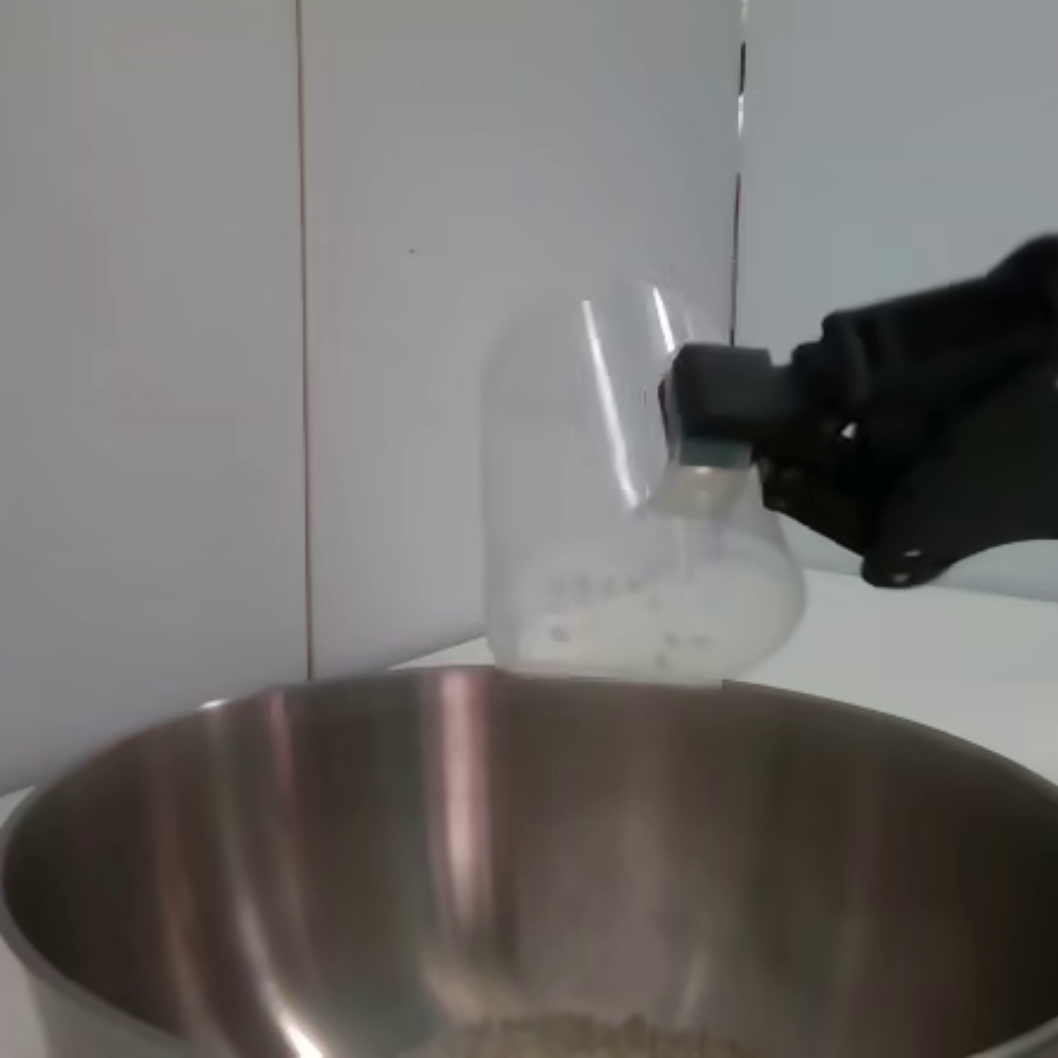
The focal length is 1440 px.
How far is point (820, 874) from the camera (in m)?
0.337
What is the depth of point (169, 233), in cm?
59.0
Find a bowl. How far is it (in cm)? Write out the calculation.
Pixel: (375, 867)
Edge pixels: (570, 680), (570, 1011)
Span in the image = 1011 - 680 = 331 px
True span ≈ 8.2 cm
Depth = focal length · true span / span in the image = 1440 · 8.2 / 331 = 35.7 cm
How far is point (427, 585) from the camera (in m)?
0.736
